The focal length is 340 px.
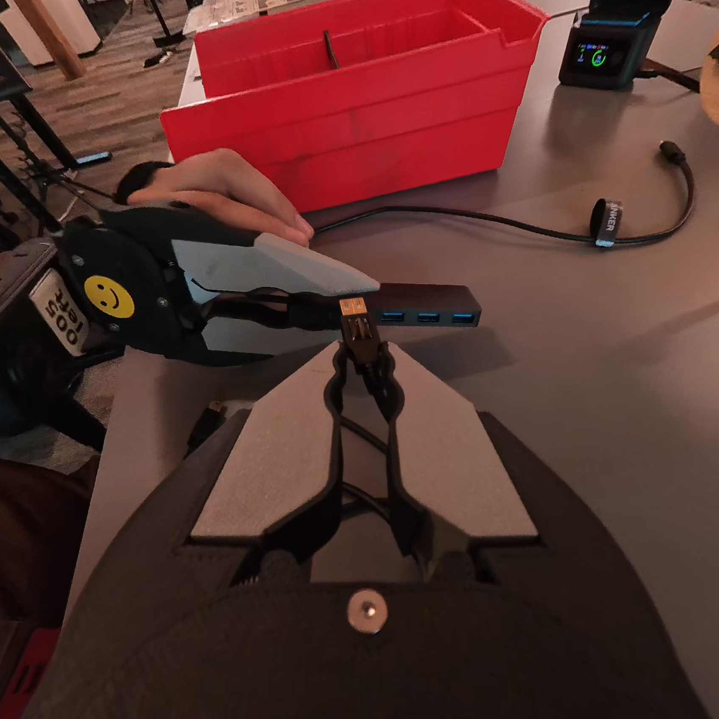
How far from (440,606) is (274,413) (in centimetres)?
6.1

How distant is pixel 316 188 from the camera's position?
1.035ft

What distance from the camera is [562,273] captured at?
0.246 meters

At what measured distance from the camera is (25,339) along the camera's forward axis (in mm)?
146

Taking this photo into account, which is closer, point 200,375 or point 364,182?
point 200,375

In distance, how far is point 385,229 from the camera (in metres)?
0.309

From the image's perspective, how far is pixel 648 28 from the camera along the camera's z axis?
0.347m

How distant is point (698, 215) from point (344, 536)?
34.3 centimetres

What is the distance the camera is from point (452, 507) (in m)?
0.067

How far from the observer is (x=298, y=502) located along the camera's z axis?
0.068m

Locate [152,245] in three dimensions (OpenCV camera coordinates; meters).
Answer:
(-0.100, -0.055, 0.171)

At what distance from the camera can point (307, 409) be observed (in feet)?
0.312

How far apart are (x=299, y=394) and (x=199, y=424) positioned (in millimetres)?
136

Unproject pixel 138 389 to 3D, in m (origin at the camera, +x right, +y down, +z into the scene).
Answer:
(-0.156, 0.022, 0.244)

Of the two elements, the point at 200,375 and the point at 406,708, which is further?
the point at 200,375

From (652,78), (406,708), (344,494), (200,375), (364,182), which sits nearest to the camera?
(406,708)

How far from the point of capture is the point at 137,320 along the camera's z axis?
19.5 centimetres

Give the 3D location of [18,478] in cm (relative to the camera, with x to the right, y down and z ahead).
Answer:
(-30.4, 10.8, 30.5)

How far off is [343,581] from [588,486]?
0.129 meters

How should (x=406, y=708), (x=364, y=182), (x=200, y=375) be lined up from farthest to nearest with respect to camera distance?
(x=364, y=182)
(x=200, y=375)
(x=406, y=708)

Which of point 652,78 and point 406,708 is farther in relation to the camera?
point 652,78

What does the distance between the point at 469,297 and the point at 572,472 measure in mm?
106

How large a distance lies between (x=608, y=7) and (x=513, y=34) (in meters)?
0.198
